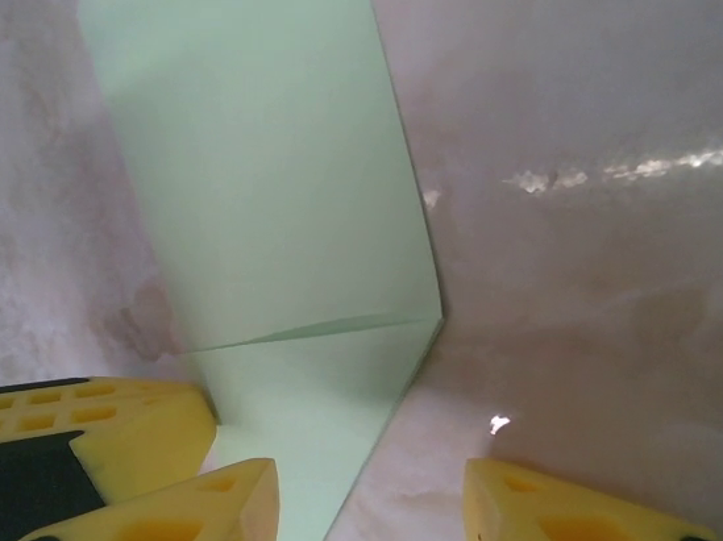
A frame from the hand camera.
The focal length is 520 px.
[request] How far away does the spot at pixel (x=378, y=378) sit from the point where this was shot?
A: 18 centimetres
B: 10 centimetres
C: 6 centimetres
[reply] B
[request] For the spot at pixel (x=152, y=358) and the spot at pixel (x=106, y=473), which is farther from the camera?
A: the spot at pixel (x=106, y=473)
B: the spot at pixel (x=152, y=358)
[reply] B
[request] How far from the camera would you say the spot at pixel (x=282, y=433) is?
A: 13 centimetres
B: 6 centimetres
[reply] A
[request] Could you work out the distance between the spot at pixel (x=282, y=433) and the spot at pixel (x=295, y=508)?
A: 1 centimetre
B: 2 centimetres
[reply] B
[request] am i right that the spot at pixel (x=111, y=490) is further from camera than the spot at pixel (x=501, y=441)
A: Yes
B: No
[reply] A
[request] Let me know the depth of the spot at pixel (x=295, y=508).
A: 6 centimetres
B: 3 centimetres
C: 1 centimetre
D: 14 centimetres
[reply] D
